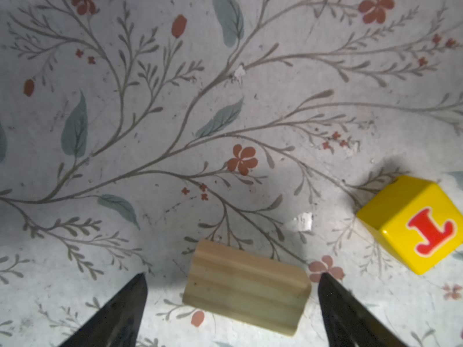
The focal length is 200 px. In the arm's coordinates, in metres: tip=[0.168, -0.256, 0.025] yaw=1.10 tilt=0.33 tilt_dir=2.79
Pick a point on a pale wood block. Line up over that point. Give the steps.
Pale wood block: pixel (242, 286)
Going straight down, the gripper lands at: (230, 282)
Error right in the picture ~ 0.005 m
Error up in the picture ~ -0.002 m
Picture right, in the arm's axes = (cos(yaw), sin(yaw)) = (cos(1.10), sin(1.10)) = (0.454, 0.891)
Picture up, in the arm's axes = (-sin(yaw), cos(yaw)) = (-0.891, 0.454)
Move = error right * picture right + error up * picture up = 0.005 * (0.454, 0.891) + (-0.002) * (-0.891, 0.454) = (0.004, 0.004) m
Goal = tip + move = (0.168, -0.256) + (0.004, 0.004) = (0.172, -0.252) m
Length of the move = sqrt(0.004**2 + 0.004**2) = 0.006 m
Lined up already (within 0.02 m)? 0.006 < 0.02, so yes
